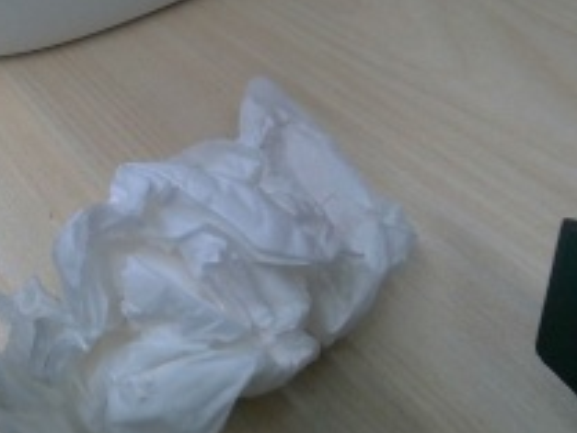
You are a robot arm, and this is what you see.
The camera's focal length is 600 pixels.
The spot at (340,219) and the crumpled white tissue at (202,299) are 0.041 meters apart.
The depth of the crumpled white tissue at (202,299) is 0.096 meters.
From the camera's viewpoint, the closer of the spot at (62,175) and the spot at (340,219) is the spot at (340,219).
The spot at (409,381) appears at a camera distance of 0.130 meters.
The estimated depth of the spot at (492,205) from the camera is 0.151 meters.
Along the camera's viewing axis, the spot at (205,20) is 0.180 meters out.
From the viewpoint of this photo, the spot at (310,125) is 0.149 meters away.
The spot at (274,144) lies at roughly 0.137 meters from the camera.
